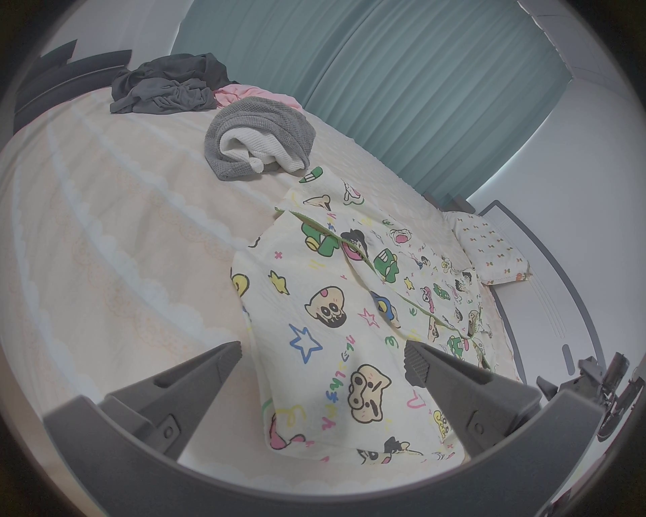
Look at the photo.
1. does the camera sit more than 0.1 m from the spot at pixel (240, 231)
Yes.
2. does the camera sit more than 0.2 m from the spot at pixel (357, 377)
No.
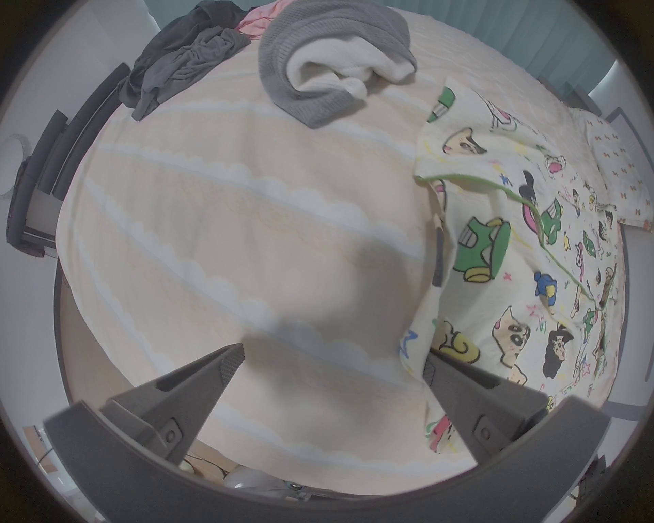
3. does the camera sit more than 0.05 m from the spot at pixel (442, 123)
Yes.
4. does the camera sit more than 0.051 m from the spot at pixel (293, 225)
Yes.
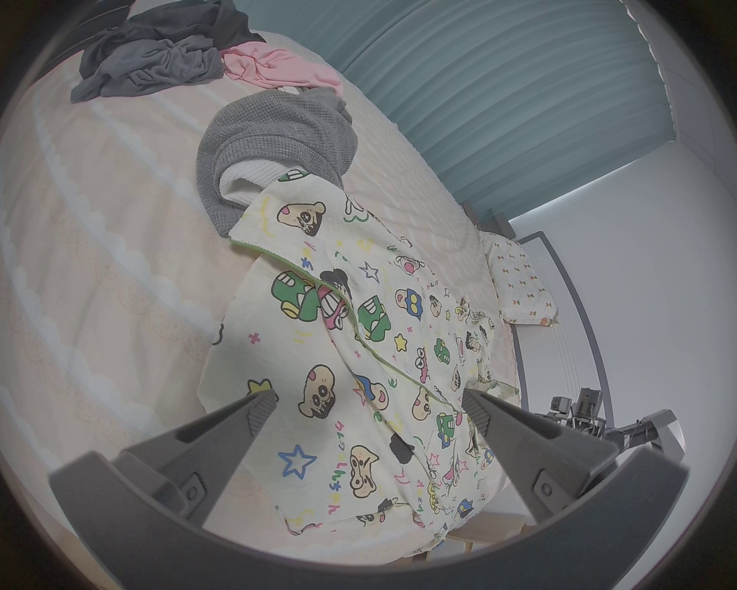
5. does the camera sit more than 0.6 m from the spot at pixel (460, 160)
Yes.
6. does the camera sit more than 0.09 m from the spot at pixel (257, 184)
Yes.
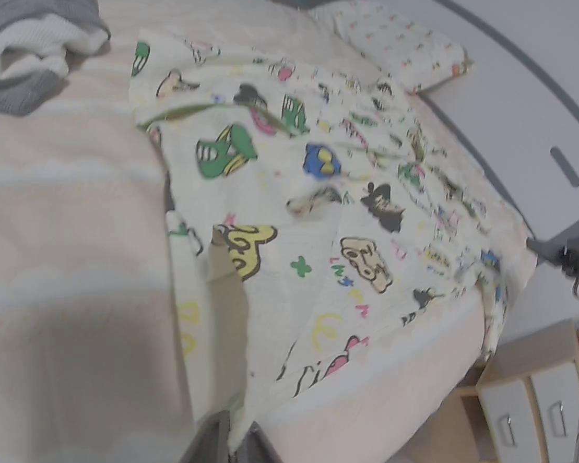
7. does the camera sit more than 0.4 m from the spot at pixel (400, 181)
No.
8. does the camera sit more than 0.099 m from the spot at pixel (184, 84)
Yes.
